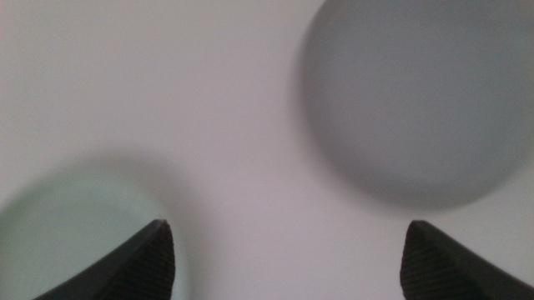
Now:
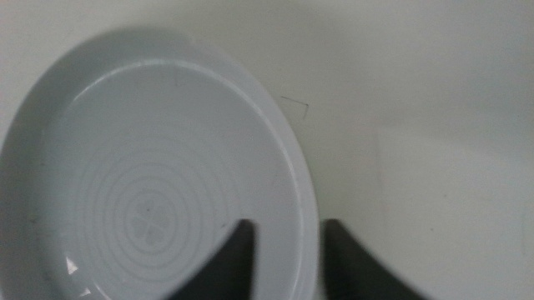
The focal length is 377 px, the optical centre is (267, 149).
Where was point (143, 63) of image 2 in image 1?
[53, 187]
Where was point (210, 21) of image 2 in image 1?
[96, 154]
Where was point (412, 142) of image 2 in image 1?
[225, 206]
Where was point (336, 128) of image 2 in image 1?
[183, 206]
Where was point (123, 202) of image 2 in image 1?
[49, 284]
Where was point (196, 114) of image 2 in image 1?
[94, 214]
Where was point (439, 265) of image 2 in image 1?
[253, 274]
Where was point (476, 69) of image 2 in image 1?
[250, 162]
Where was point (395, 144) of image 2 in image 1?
[217, 209]
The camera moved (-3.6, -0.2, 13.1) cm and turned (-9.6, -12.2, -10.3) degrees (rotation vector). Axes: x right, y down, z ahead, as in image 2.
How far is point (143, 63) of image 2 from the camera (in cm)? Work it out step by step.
Match in image 1: (53, 187)
Lens distortion: small
Corrected for the turn = (53, 187) rotated by (9.6, 12.2, 10.3) degrees = (150, 94)
Parallax in y = 94 − 63 = 31 px
Pixels from centre = 94 − 149 = -55 px
Depth = (focal length × move down − pixels from centre × move ahead) / parallax = (377 × (-0.2) − (-55) × 13.1) / 31 = (-75.4 − (-720.5)) / 31 = 645.1 / 31 = 20.8 cm
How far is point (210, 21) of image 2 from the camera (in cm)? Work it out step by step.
Match in image 1: (96, 154)
Lens distortion: small
Corrected for the turn = (96, 154) rotated by (9.6, 12.2, 10.3) degrees = (190, 70)
Parallax in y = 70 − 21 = 49 px
Pixels from centre = 70 − 149 = -79 px
Depth = (focal length × move down − pixels from centre × move ahead) / parallax = (377 × (-0.2) − (-79) × 13.1) / 49 = (-75.4 − (-1034.9)) / 49 = 959.5 / 49 = 19.6 cm
